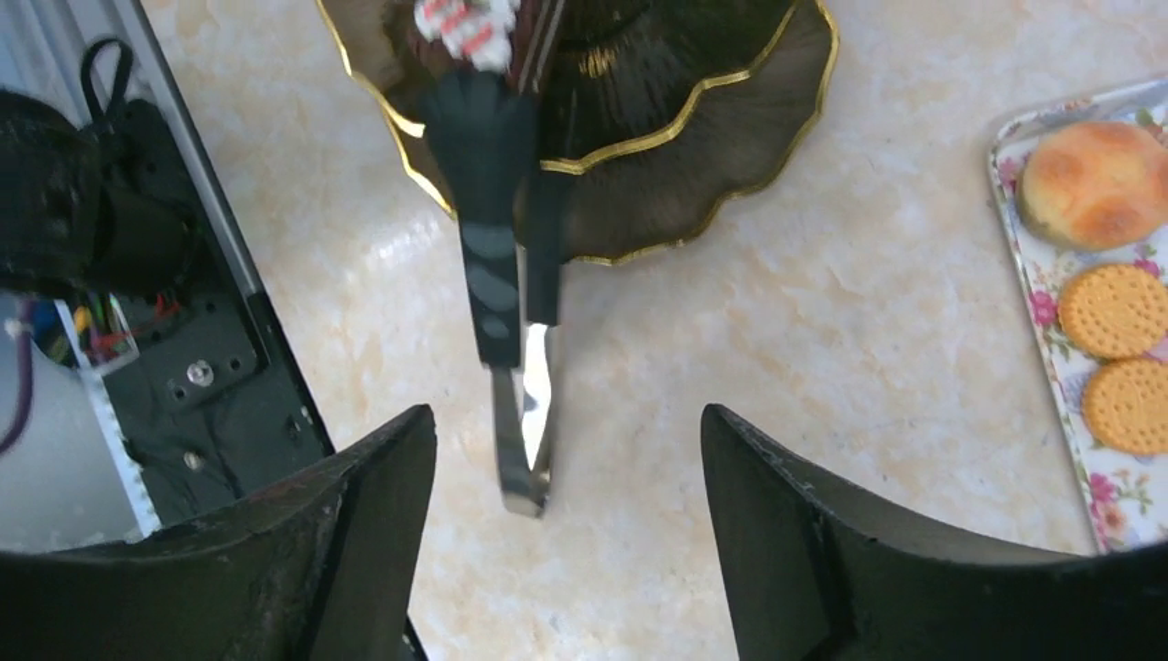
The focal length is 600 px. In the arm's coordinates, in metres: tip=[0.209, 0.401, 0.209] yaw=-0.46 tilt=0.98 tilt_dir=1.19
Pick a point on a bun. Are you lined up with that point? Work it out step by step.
Bun: pixel (1092, 186)
Where the gripper would land if it went straight down: (609, 407)
Offset right in the picture ≈ 0.233 m
Offset up in the picture ≈ 0.108 m
Picture right, in the arm's axes = (cos(yaw), sin(yaw)) = (cos(-0.46), sin(-0.46)) = (0.896, -0.444)
Picture up, in the arm's axes = (-sin(yaw), cos(yaw)) = (0.444, 0.896)
Move = offset right × picture right + offset up × picture up = 0.233 × (0.896, -0.444) + 0.108 × (0.444, 0.896) = (0.257, -0.007) m
Target = tip + move = (0.209, 0.401) + (0.257, -0.007) = (0.466, 0.394) m
Length of the move = √(0.257² + (-0.007)²) = 0.257 m
Lined up (within 0.02 m)? 0.257 ≥ 0.02, so no
